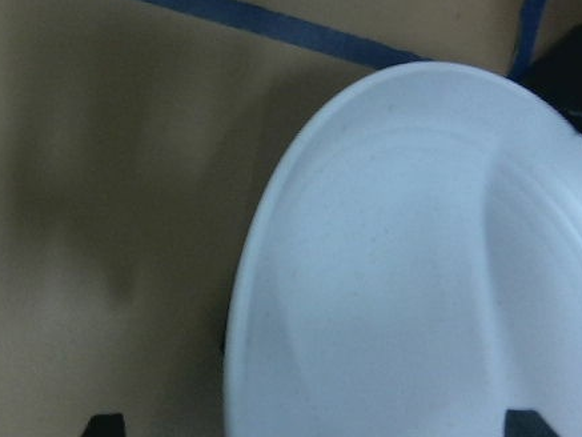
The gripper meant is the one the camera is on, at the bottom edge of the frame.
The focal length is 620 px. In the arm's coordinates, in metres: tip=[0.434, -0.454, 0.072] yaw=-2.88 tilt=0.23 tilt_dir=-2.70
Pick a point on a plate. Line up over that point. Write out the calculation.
Plate: at (452, 265)
Spot straight below the gripper: (298, 410)
Error right in the image ~ 0.063 m
Error up in the image ~ 0.032 m
Image right, in the arm's axes = (cos(yaw), sin(yaw)) = (cos(-2.88), sin(-2.88)) = (-0.966, -0.259)
Image up, in the arm's axes = (-sin(yaw), cos(yaw)) = (0.259, -0.966)
Move = error right * image right + error up * image up = 0.063 * (-0.966, -0.259) + 0.032 * (0.259, -0.966) = (-0.053, -0.047) m
New position = tip + move = (0.434, -0.454) + (-0.053, -0.047) = (0.381, -0.501) m
Distance to move = sqrt((-0.053)**2 + (-0.047)**2) = 0.071 m
Lined up before the move (within 0.02 m)? 0.071 >= 0.02, so no
